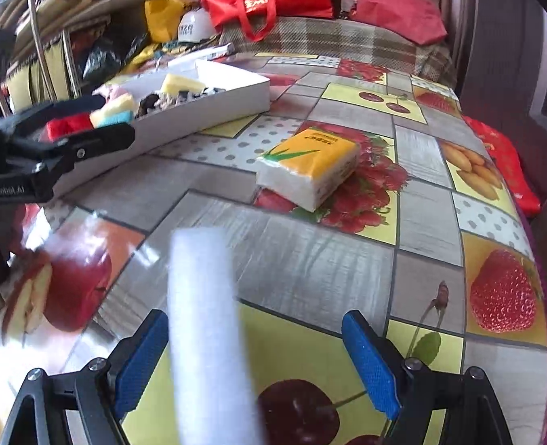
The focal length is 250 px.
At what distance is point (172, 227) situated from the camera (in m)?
0.162

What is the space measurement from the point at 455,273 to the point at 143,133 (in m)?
0.290

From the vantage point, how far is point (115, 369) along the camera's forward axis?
0.192 feet

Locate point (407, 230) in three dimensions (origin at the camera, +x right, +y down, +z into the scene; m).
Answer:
(0.095, 0.004, 0.159)

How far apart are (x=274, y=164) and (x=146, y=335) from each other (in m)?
0.127

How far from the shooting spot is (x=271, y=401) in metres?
0.091

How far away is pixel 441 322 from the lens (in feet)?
0.367

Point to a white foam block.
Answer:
(213, 347)

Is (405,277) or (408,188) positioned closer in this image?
(405,277)

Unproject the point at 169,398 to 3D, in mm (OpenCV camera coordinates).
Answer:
(-48, 82, 88)

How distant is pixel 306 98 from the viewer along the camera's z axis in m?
0.326

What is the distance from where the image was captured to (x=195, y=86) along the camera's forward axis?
0.908ft

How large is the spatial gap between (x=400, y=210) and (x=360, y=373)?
0.419ft

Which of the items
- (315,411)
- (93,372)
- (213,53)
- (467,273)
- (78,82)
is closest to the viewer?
(93,372)

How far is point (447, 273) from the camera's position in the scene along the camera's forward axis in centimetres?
13.3

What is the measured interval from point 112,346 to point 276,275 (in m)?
0.102

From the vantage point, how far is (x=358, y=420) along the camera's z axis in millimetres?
82

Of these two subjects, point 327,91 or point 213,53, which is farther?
point 213,53
